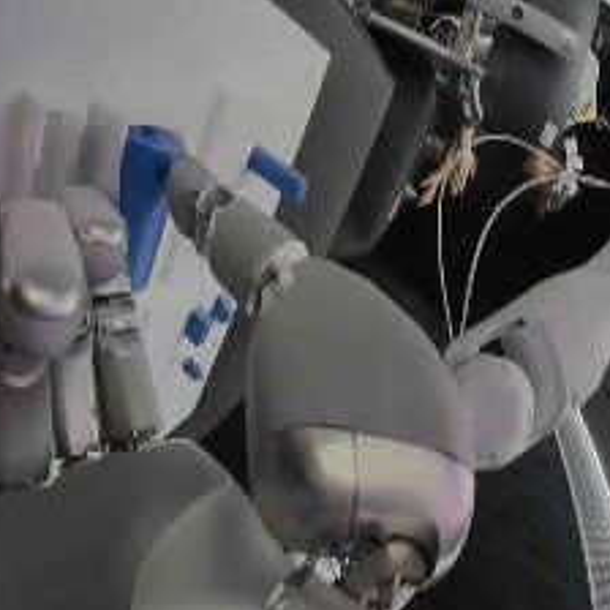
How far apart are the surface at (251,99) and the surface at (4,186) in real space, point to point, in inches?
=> 6.1 in
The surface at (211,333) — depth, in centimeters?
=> 36.2 cm
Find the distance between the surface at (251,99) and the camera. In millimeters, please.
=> 209 mm
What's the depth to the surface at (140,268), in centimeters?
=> 14.8 cm
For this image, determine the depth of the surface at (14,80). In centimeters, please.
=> 7.7 cm
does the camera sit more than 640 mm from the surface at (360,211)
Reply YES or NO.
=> YES
